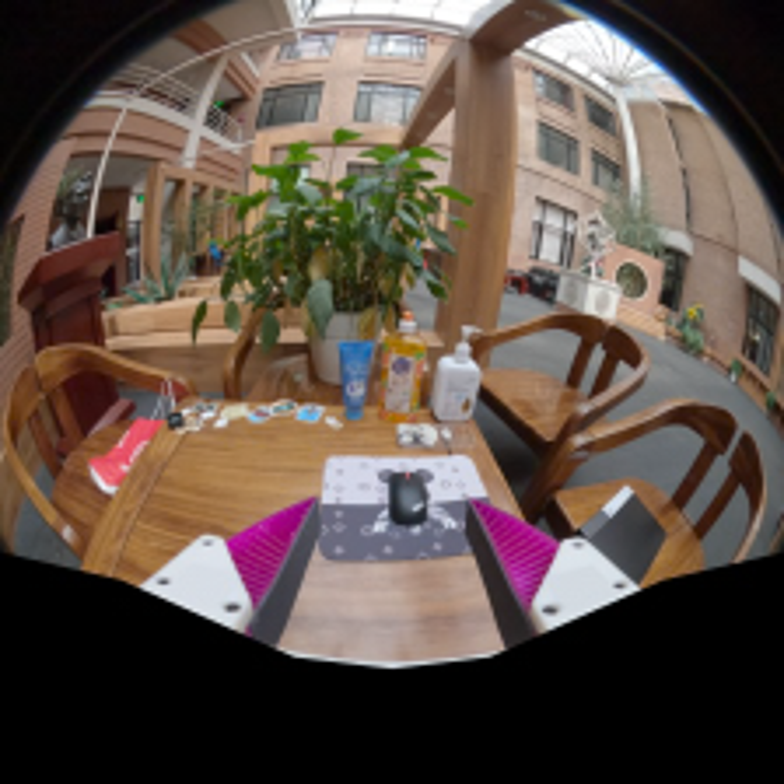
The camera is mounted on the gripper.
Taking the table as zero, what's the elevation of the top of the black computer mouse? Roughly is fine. Approximately 0.03 m.
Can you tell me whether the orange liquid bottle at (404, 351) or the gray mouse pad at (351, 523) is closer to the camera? The gray mouse pad.
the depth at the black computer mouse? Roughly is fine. Approximately 0.40 m.
